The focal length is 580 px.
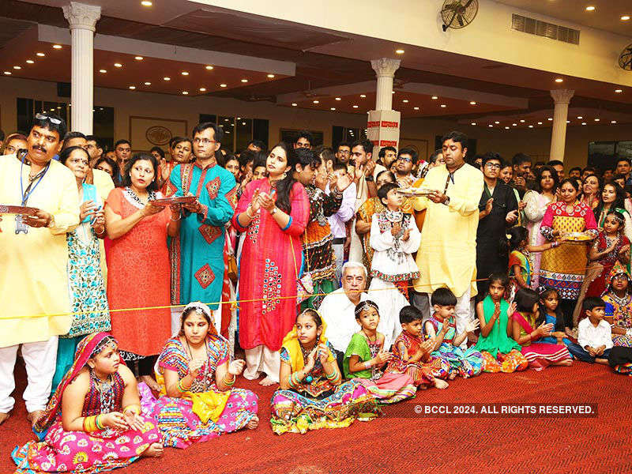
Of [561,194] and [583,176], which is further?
[583,176]

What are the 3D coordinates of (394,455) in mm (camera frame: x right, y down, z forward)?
(383, 1064, 2823)

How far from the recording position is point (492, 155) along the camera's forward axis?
4929mm

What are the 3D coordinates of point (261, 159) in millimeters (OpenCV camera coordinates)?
(-414, -596, 4443)

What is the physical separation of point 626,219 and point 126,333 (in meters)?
4.44

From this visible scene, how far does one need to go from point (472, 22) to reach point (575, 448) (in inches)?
273

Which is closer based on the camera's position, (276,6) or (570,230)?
(570,230)

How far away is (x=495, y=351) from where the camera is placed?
4.34 m

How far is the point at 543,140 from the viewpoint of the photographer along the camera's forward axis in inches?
817

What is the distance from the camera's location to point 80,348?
9.01ft

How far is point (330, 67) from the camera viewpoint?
1091 cm

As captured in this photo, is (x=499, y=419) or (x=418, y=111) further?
(x=418, y=111)

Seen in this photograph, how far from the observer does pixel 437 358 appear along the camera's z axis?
3920 mm

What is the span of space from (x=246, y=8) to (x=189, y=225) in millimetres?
3850

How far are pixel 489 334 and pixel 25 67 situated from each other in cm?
1083

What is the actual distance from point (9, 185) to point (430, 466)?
2.49 m

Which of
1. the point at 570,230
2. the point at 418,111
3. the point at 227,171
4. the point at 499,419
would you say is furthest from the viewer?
the point at 418,111

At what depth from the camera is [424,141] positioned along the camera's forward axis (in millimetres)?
20552

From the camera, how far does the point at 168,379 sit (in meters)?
3.03

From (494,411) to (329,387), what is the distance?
98 centimetres

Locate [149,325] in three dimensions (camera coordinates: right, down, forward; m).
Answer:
(-0.99, 0.53, 3.47)

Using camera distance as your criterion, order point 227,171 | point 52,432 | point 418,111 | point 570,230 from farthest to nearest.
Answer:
point 418,111 > point 570,230 > point 227,171 > point 52,432

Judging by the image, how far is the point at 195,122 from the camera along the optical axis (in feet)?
52.1
